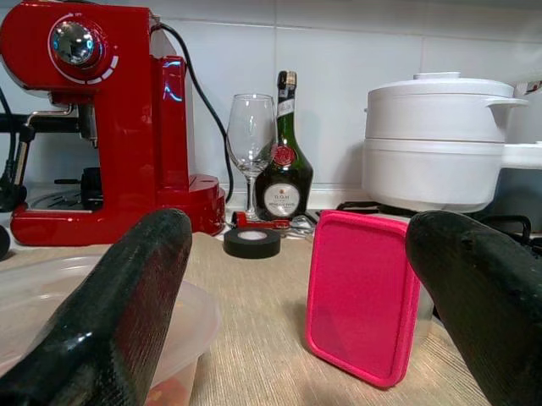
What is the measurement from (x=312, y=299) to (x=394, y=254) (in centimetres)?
6.3

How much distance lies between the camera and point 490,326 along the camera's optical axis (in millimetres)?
68

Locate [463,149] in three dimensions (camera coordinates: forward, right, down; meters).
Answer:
(0.442, 0.252, -0.063)

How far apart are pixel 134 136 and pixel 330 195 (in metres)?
0.394

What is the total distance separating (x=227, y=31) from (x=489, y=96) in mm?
436

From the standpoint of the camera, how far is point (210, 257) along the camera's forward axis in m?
0.393

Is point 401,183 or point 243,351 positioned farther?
point 401,183

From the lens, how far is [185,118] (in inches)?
18.31

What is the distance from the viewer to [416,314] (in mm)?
178

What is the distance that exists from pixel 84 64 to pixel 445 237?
1.429 feet

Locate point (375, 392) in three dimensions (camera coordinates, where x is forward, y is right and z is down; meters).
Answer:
(0.185, 0.058, 0.107)

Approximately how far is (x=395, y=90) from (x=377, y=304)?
37.4 cm

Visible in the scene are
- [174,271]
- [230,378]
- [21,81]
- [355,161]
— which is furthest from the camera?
[355,161]

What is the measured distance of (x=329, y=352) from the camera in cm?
20.7

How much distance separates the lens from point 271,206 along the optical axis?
552 mm

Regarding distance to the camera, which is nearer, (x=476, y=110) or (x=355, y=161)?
(x=476, y=110)

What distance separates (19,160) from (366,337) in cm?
46.2

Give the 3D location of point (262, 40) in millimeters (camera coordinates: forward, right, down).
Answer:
(627, -12, -289)

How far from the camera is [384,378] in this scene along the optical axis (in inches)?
7.28

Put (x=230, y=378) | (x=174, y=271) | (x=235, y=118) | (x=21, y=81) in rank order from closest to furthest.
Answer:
(x=174, y=271) < (x=230, y=378) < (x=21, y=81) < (x=235, y=118)

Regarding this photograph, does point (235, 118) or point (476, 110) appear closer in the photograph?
point (476, 110)

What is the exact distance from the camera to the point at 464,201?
0.454 m

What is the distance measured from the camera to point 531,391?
60 millimetres
